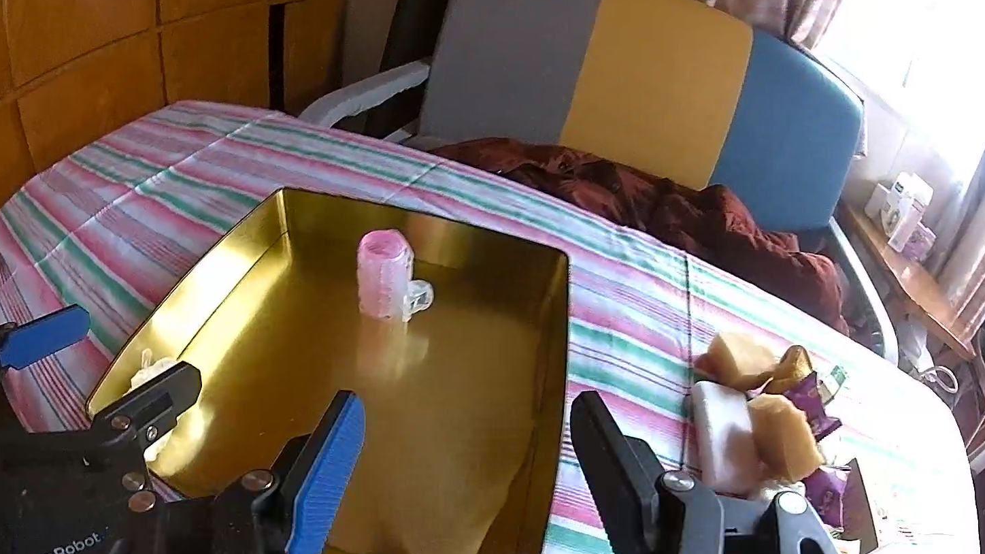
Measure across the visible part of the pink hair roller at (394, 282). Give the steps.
Actual size ≈ 7.1 cm
Endpoints: (391, 229), (397, 320)
Apparent size = √((397 − 391)² + (320 − 229)²) = 91 px
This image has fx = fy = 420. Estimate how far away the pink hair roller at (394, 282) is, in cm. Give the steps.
Distance from the camera = focal length × actual size / apparent size = 420 × 7.1 / 91 = 32.8 cm
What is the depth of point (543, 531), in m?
0.18
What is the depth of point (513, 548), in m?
0.22
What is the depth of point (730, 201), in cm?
72.0
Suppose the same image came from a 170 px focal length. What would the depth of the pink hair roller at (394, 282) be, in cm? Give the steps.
Distance from the camera = focal length × actual size / apparent size = 170 × 7.1 / 91 = 13.3 cm
